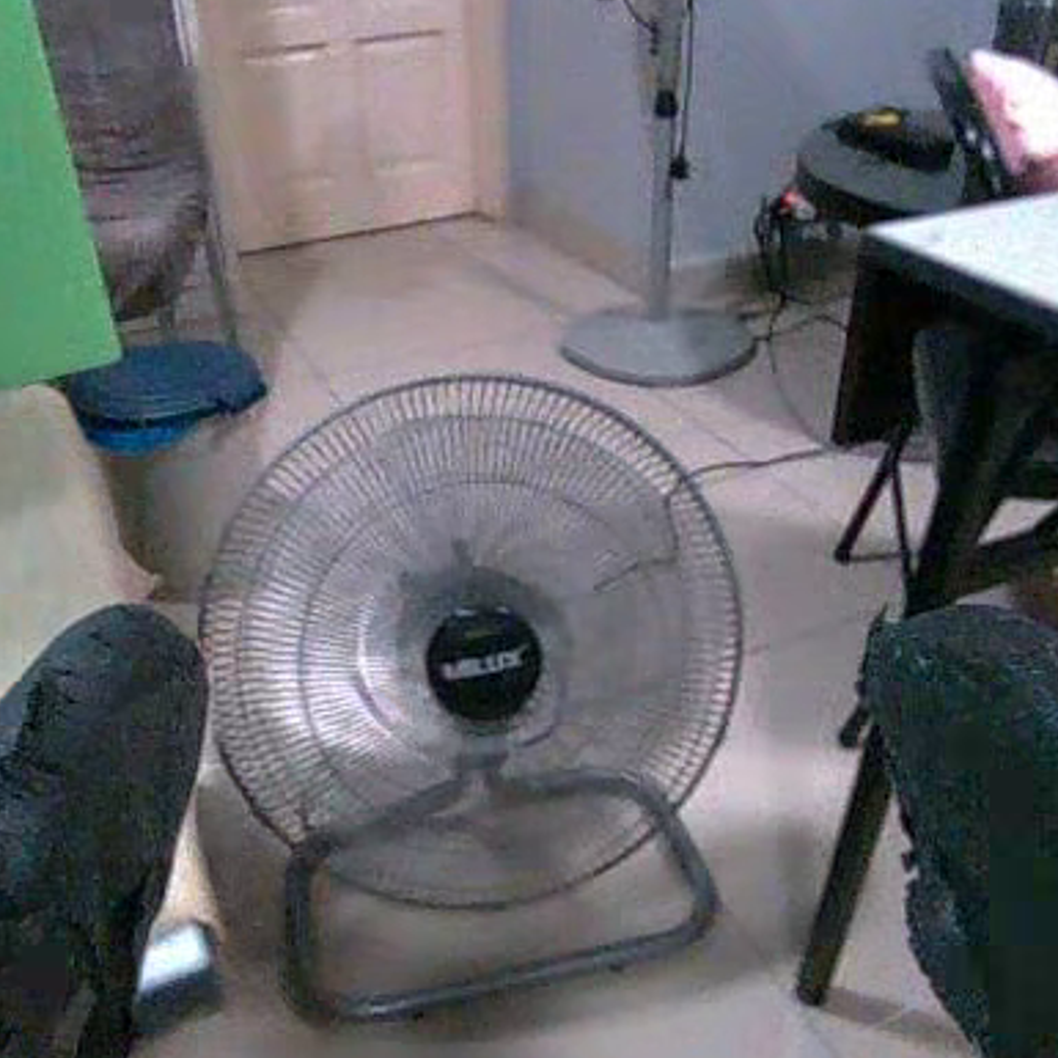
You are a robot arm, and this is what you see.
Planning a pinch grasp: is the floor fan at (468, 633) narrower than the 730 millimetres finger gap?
yes

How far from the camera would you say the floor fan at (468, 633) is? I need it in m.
0.841 metres

